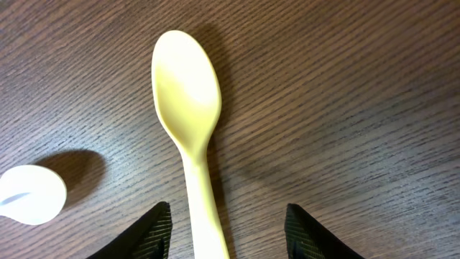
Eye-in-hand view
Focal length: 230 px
Query: Someone sharing the camera's viewpoint is told to glance toward the white spoon at [32, 185]. With 12 o'clock straight ahead, should they glance nearer 3 o'clock or 9 o'clock?
Result: 9 o'clock
Query: If this photo were flipped top to bottom, would the yellow spoon at [184, 79] appear to the right or left of the white spoon at [32, 185]?
Result: Right
